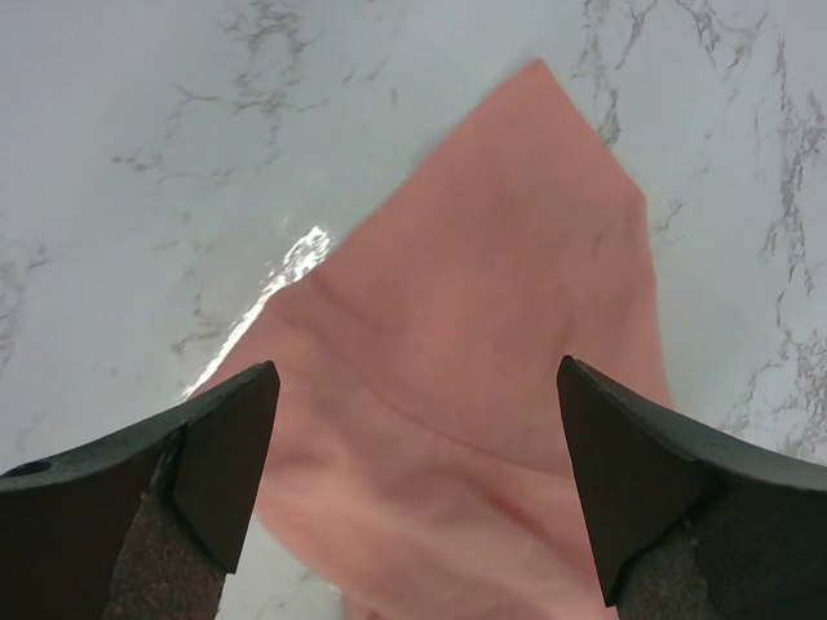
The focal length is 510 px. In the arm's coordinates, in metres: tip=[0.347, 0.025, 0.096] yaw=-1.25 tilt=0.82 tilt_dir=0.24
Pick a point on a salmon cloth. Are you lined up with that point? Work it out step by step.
Salmon cloth: pixel (418, 483)
Going straight down, the gripper lands at: (401, 340)
Error right in the picture ≈ 0.007 m
Error up in the picture ≈ -0.069 m
Picture right, in the arm's axes = (cos(yaw), sin(yaw)) = (cos(-1.25), sin(-1.25)) = (0.315, -0.949)
Picture up, in the arm's axes = (-sin(yaw), cos(yaw)) = (0.949, 0.315)
Move = error right × picture right + error up × picture up = 0.007 × (0.315, -0.949) + (-0.069) × (0.949, 0.315) = (-0.063, -0.028) m
Target = tip + move = (0.347, 0.025) + (-0.063, -0.028) = (0.284, -0.003) m
Distance to move = √((-0.063)² + (-0.028)²) = 0.069 m
Lined up (within 0.02 m)? 0.069 ≥ 0.02, so no
